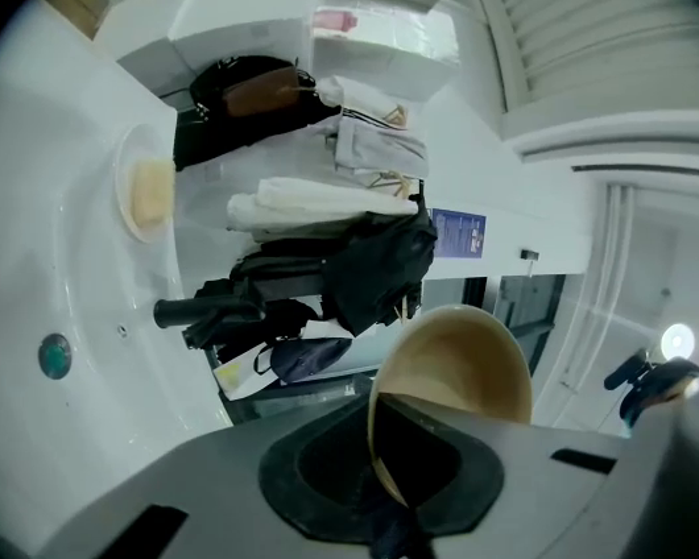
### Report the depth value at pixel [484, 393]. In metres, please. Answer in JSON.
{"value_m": 0.11}

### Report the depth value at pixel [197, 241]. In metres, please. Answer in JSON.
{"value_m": 0.90}

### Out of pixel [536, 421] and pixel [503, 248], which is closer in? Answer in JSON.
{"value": "pixel [503, 248]"}

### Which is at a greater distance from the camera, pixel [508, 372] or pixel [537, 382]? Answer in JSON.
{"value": "pixel [537, 382]"}

